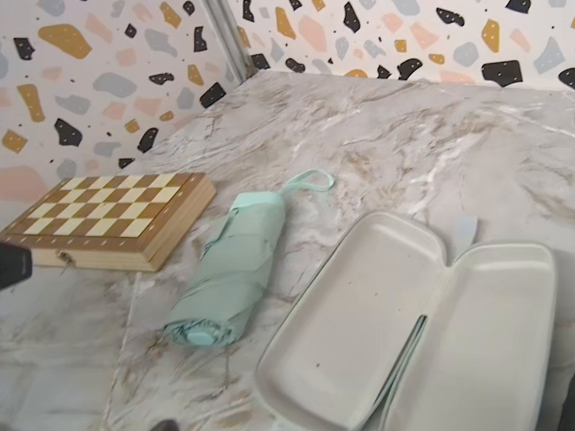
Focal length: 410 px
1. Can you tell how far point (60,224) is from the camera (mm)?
557
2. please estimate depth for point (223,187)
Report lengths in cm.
55.3
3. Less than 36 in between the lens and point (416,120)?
Yes.
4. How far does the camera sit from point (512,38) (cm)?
47.8
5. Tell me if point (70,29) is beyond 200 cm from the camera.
No.
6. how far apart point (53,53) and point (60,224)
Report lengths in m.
0.275
